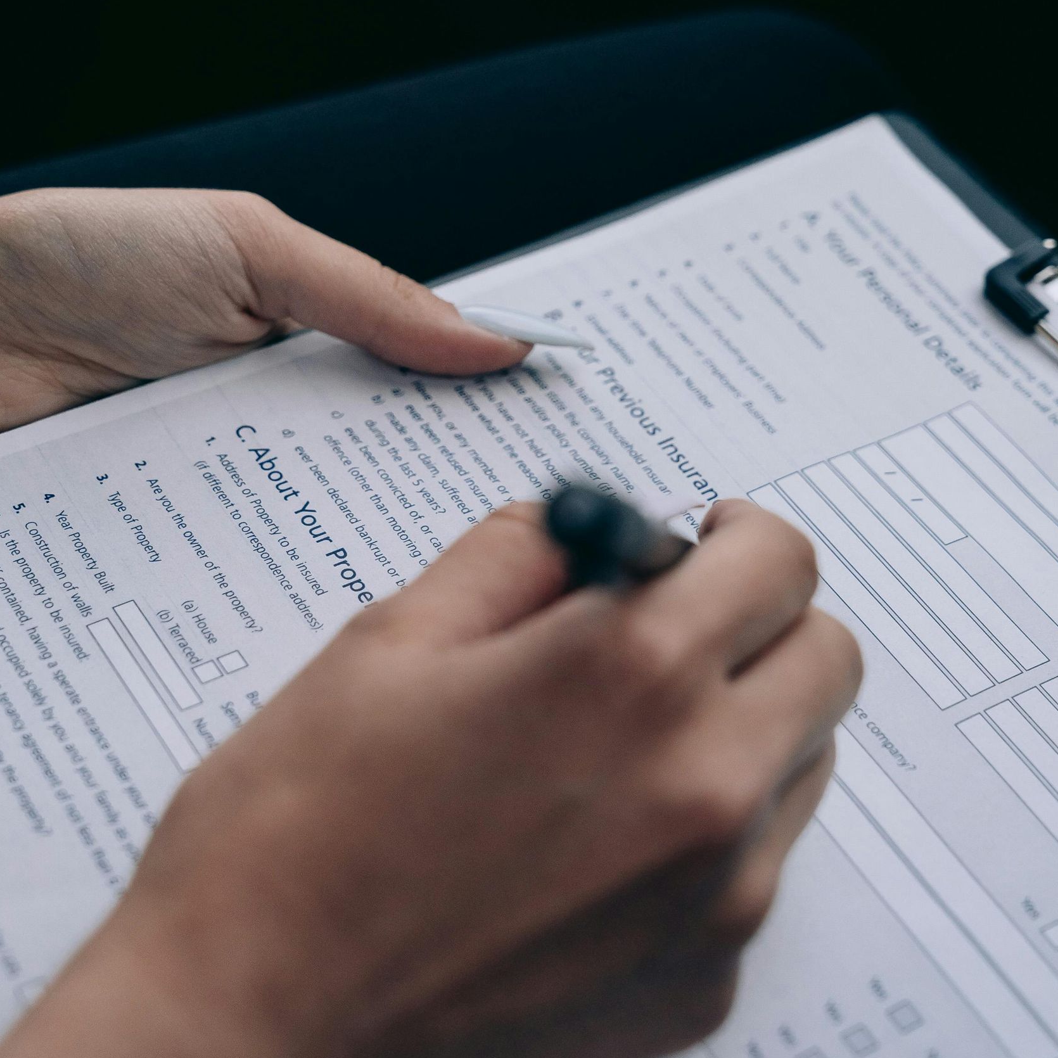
Input: Distance of the black pen at pixel (610, 538) from the lens? Tell me briefly.
Output: Its depth is about 35.2cm.
